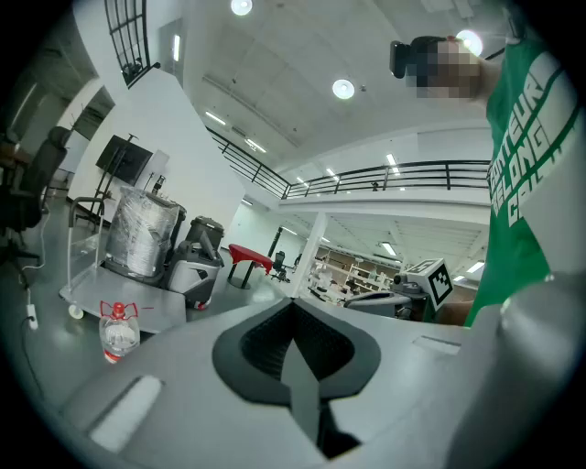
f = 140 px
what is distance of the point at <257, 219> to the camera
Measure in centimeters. 604.4
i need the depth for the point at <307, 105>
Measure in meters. 3.801
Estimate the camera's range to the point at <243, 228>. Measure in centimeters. 564.3
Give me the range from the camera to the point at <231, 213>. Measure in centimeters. 298.2
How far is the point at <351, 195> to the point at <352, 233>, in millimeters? 2281
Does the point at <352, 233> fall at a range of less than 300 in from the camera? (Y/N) Y.
